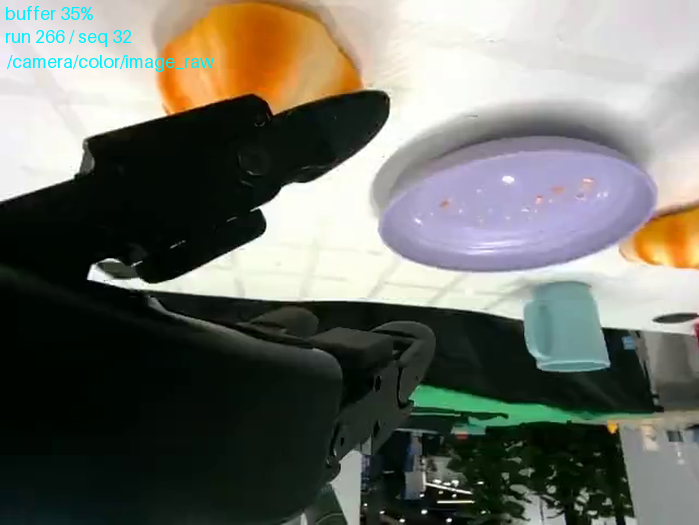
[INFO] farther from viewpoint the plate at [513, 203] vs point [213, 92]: The plate at [513, 203]
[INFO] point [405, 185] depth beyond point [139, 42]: 0.072 m
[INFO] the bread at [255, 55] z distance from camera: 0.192 m
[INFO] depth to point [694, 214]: 0.342 m
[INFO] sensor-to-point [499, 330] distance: 0.900 m
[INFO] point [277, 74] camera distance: 0.198 m
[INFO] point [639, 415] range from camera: 1.014 m
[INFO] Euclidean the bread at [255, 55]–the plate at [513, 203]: 0.222 m
